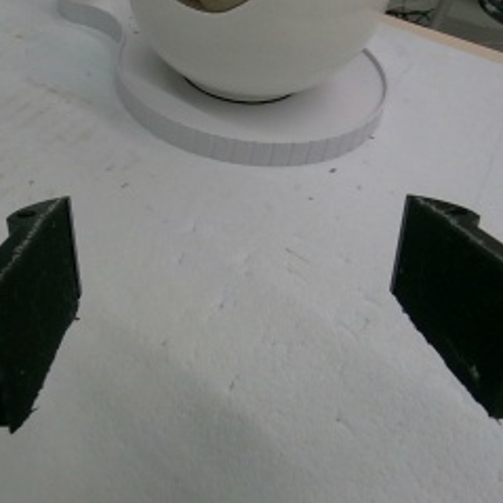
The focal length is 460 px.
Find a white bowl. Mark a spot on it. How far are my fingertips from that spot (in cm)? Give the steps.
Where the fingertips would meet: pixel (235, 276), depth ≈ 11.2 cm
White bowl: pixel (257, 51), depth ≈ 20.4 cm
Forward = object depth − fingertip depth = 20.4 − 11.2 = 9.2 cm
Right of the fingertips ≈ 1.7 cm
Down from the fingertips ≈ -9.5 cm
Distance = √(forward² + right² + down²) = √(9.2² + 1.7² + (-9.5)²) = 13.3 cm
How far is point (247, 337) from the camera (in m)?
0.173
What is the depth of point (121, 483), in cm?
13.7
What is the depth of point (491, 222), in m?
0.224
